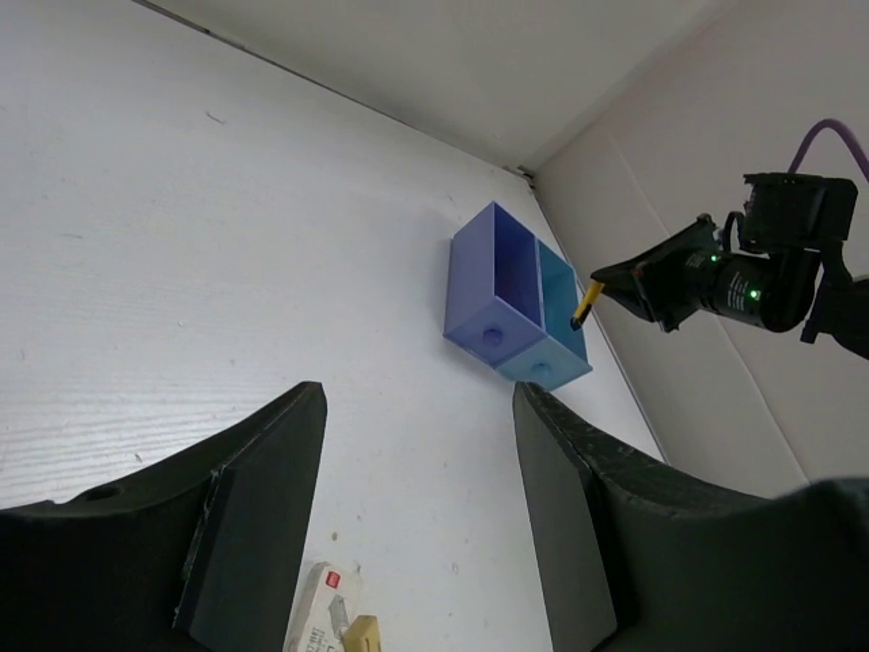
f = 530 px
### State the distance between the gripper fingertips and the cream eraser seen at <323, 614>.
It's 22.0 centimeters.

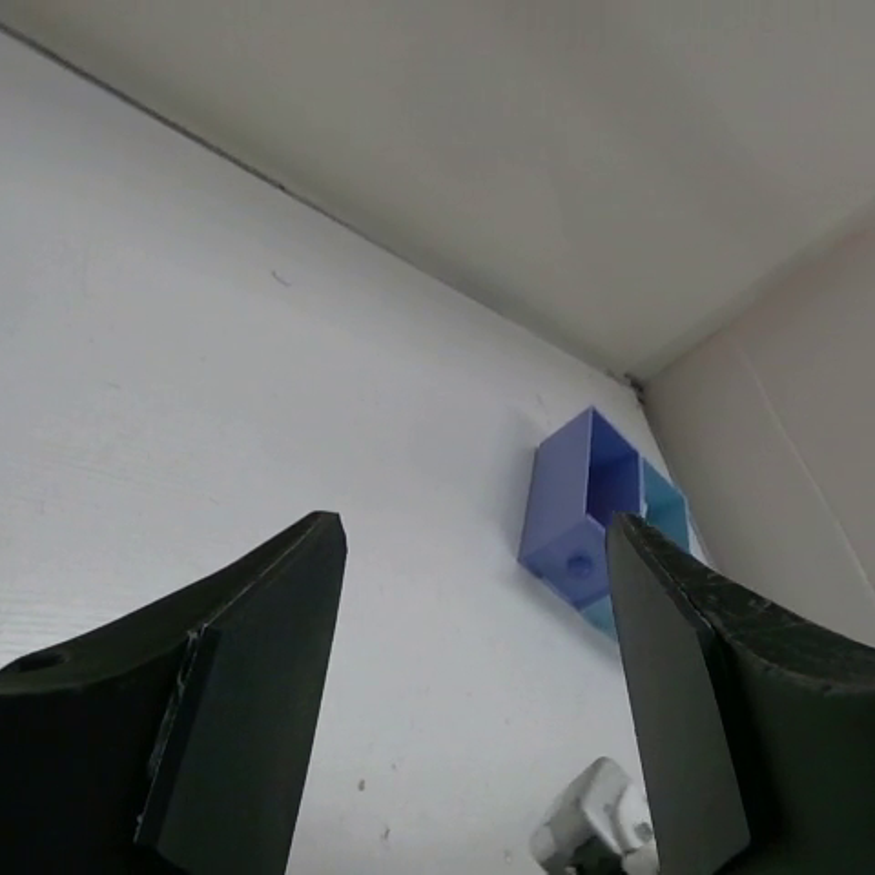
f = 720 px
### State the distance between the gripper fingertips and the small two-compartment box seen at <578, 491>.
It's 43.3 centimeters.

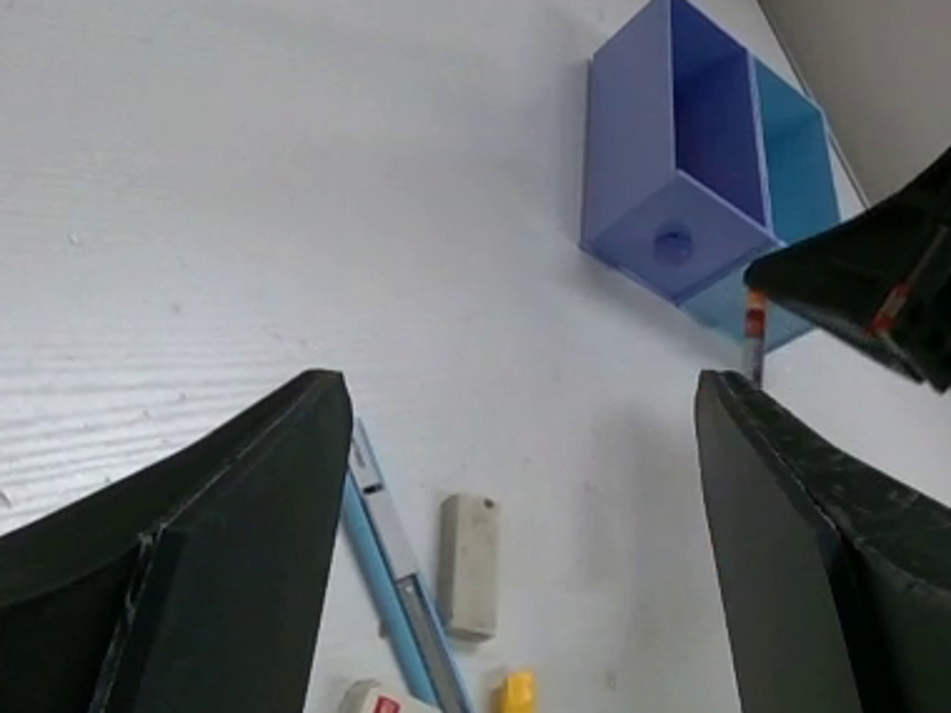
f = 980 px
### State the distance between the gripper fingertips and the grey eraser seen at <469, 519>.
It's 24.0 centimeters.

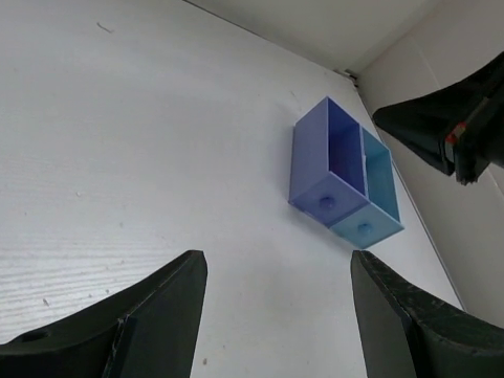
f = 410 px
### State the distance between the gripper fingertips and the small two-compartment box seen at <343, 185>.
It's 36.4 centimeters.

